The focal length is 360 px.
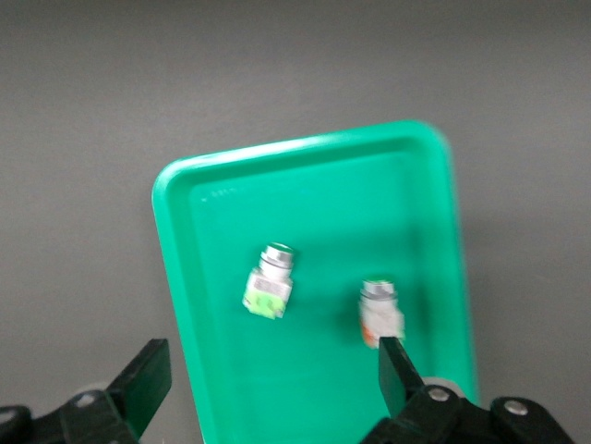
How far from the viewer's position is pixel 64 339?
1.216 ft

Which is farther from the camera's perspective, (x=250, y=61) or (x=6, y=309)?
(x=6, y=309)

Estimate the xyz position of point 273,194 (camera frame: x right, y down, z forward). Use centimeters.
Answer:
(-2.4, -3.0, 34.7)

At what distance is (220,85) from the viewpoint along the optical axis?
336 mm

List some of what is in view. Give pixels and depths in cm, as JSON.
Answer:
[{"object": "green tray", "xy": [314, 223], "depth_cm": 35.0}]

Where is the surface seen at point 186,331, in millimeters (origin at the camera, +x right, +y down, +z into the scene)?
(-105, 99, 336)

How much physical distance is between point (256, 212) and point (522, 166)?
0.850 feet

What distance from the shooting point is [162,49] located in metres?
0.33

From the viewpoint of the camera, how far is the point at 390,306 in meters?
0.32

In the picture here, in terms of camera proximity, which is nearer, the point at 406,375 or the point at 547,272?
the point at 406,375

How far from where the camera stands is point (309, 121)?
0.34m

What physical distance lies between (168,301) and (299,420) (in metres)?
0.19

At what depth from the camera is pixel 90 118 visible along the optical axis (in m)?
0.34

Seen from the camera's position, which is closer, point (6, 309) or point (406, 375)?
point (406, 375)

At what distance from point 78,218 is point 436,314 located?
1.199 ft

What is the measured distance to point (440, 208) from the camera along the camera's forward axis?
0.32 meters

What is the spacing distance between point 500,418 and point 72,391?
1.401 ft

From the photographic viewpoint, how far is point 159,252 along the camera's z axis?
0.36m
